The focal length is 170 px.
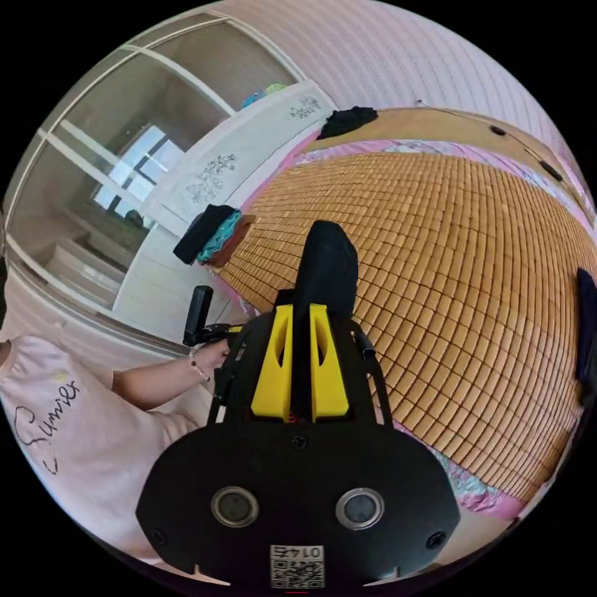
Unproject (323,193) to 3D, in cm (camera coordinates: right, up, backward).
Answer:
(10.3, 44.8, -62.3)

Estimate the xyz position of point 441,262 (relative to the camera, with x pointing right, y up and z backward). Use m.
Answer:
(0.312, 0.090, -0.295)

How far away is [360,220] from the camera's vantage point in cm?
46.7

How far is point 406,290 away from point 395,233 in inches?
6.57

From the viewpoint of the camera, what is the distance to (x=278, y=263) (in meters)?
0.580

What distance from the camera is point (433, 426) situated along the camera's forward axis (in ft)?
0.644

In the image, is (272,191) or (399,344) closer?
(399,344)

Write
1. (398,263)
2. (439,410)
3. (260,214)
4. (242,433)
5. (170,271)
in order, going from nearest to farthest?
(242,433) < (439,410) < (398,263) < (260,214) < (170,271)

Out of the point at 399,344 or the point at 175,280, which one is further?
the point at 175,280

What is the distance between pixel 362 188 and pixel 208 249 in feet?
2.300

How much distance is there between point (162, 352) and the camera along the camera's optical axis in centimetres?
132.9

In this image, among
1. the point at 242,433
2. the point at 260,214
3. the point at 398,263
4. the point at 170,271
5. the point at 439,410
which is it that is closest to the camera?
the point at 242,433

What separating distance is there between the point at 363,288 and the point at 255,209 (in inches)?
32.76

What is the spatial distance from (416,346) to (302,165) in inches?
44.94

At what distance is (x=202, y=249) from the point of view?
732 mm

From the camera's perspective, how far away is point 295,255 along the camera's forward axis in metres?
0.550

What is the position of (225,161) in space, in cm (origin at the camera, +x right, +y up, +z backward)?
(-49.9, 98.6, -90.6)

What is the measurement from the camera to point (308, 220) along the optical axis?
59.3cm

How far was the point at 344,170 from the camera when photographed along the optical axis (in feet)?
2.057

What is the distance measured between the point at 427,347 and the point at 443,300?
0.100 meters

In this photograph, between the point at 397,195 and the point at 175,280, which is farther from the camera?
the point at 175,280

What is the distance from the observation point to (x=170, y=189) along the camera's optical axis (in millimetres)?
818

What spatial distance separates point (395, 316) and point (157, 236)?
58.90 inches
